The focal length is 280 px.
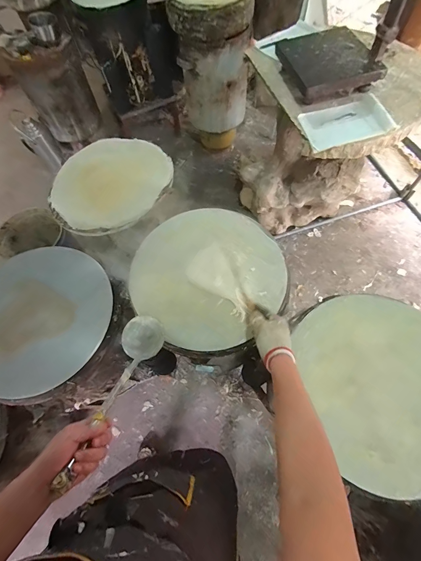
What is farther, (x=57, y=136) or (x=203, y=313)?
(x=57, y=136)

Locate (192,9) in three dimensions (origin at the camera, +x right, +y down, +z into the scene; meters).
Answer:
(-0.085, -1.258, 1.312)

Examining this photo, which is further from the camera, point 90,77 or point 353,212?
point 90,77

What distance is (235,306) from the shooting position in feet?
2.205

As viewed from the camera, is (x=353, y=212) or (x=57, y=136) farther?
(x=57, y=136)

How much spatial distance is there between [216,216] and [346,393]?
0.523 meters

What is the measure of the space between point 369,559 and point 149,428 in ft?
3.096

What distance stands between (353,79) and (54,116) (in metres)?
1.729

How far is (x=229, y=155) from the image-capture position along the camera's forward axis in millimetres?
2044

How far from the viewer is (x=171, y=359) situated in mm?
1074

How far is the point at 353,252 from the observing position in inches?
64.92

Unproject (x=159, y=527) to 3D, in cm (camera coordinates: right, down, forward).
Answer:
(-7.3, 35.3, 40.4)

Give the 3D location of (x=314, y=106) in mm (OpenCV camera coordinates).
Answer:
(409, -684, 1113)

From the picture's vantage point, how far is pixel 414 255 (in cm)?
163.0

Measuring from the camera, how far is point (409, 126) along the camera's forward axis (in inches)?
41.60

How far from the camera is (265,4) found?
184.9cm

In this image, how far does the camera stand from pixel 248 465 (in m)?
1.257

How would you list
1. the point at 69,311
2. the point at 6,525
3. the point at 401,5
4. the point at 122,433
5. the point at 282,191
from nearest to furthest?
the point at 6,525 < the point at 69,311 < the point at 401,5 < the point at 122,433 < the point at 282,191

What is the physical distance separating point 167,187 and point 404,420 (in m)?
0.820

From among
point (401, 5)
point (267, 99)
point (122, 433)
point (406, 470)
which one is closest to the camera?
point (406, 470)

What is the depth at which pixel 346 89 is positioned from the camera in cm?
108.7

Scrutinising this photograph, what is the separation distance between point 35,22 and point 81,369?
1862 millimetres

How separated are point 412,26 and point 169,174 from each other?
6.278 feet
